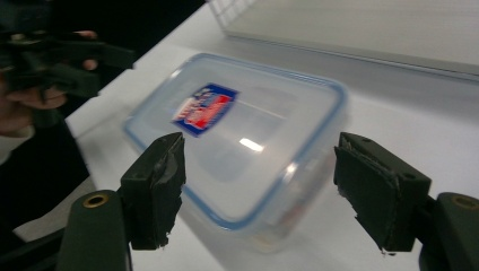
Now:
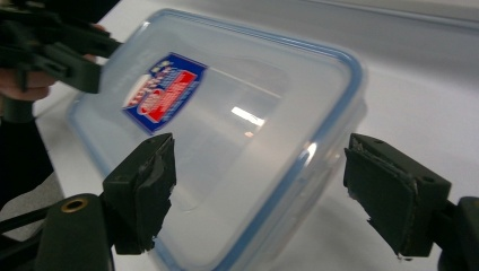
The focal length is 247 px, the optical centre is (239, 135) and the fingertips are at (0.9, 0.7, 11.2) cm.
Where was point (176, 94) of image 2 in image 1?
[216, 110]
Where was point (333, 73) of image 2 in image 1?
[326, 96]
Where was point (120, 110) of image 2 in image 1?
[170, 122]
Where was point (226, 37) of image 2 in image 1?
[252, 73]
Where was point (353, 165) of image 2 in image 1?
[342, 163]
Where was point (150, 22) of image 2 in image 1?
[192, 62]
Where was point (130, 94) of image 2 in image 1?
[178, 111]
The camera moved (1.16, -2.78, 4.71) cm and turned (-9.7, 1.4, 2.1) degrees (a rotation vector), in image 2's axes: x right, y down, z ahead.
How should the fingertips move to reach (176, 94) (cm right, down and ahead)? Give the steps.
Match in image 1: (216, 110)
Lens distortion: small
With the camera's turn undone = (216, 110) rotated by (9.7, -1.4, -2.1) degrees = (207, 67)
Disparity in x = 207 - 176 = 31 px
Pixels from centre = 207 - 239 = -32 px
Depth = (focal length * move right - pixels from centre * move ahead) / disparity = (247 * 1.16 - (-32) * 4.71) / 31 = (286.52 - (-150.72)) / 31 = 437.24 / 31 = 14.1 cm
Right of the camera = (x - centre x) * depth / focal length = (176 - 239) * 14.1 / 247 = -3.6 cm
Down from the camera = (y - centre y) * depth / focal length = (94 - 135) * 14.1 / 247 = -2.3 cm
Offset = (right, down, depth) - fingertips = (-3.6, -2.3, 14.1) - (0.9, 0.7, 11.2) = (-4.5, -3.0, 2.9) cm
Would the fingertips close on that exact spot? no
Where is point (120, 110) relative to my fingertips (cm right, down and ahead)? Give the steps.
Match in image 1: (170, 122)
Lens distortion: small
With the camera's turn undone = (170, 122) rotated by (9.7, -1.4, -2.1) degrees = (161, 82)
Disparity in x = 161 - 120 = 41 px
Pixels from centre = 161 - 239 = -78 px
Depth = (focal length * move right - pixels from centre * move ahead) / disparity = (247 * 1.16 - (-78) * 4.71) / 41 = (286.52 - (-367.38)) / 41 = 653.9 / 41 = 15.9 cm
Right of the camera = (x - centre x) * depth / focal length = (120 - 239) * 15.9 / 247 = -7.7 cm
Down from the camera = (y - centre y) * depth / focal length = (110 - 135) * 15.9 / 247 = -1.6 cm
Offset = (right, down, depth) - fingertips = (-7.7, -1.6, 15.9) - (0.9, 0.7, 11.2) = (-8.6, -2.3, 4.7) cm
Would the fingertips close on that exact spot? no
